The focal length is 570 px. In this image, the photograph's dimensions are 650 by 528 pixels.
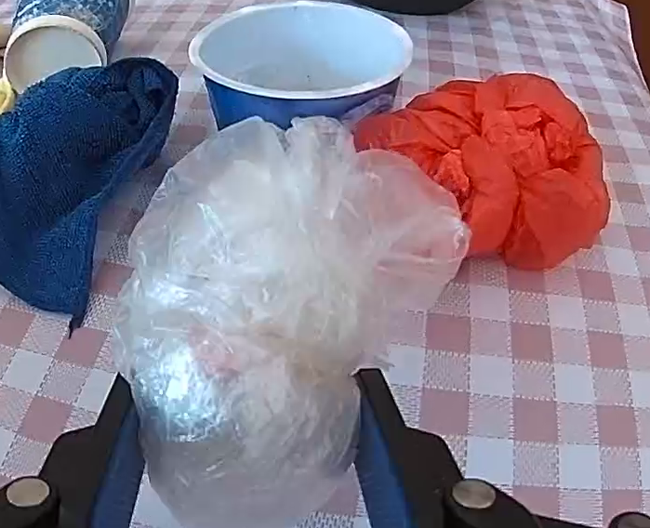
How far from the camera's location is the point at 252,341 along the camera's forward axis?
3.74 inches

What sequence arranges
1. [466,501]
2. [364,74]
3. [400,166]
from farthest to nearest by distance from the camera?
[364,74] → [400,166] → [466,501]

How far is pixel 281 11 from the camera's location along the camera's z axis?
0.760ft

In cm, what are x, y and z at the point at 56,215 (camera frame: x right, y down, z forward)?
(-9.9, -1.8, 19.5)

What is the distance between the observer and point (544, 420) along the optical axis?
161mm

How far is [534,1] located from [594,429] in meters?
0.341

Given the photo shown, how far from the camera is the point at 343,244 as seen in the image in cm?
10.8

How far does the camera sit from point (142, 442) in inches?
3.80

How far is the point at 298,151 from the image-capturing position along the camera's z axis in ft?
0.395

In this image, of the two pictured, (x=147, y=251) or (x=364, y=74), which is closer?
(x=147, y=251)

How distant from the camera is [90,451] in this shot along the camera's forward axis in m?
0.080

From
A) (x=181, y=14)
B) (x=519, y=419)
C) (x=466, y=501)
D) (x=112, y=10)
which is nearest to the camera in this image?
(x=466, y=501)

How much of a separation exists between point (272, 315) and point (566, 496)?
109 mm

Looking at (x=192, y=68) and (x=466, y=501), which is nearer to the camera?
(x=466, y=501)

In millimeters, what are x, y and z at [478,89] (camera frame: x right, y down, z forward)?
(54, -59, 185)

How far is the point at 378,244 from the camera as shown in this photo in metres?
0.115

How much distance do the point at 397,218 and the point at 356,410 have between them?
0.044 meters

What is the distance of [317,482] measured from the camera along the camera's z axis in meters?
0.098

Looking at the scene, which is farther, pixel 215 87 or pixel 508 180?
pixel 215 87

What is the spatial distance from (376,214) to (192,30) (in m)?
0.260

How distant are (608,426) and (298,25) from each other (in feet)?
0.655

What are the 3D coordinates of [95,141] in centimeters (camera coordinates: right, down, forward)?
(-8.8, -4.7, 20.4)
